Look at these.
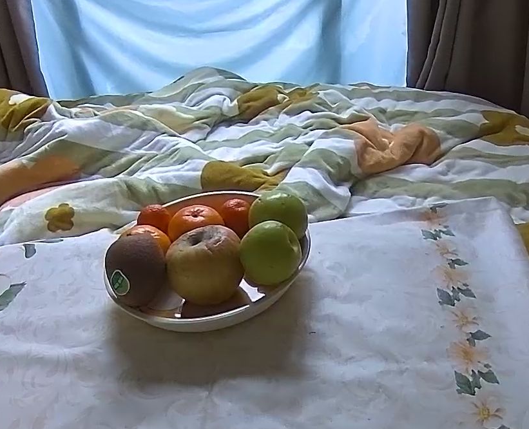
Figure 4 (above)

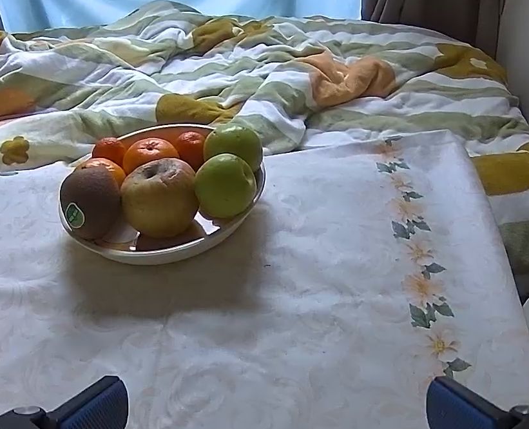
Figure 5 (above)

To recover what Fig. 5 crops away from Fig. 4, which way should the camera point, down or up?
up
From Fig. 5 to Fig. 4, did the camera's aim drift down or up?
up
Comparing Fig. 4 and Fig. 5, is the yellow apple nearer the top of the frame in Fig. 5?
yes
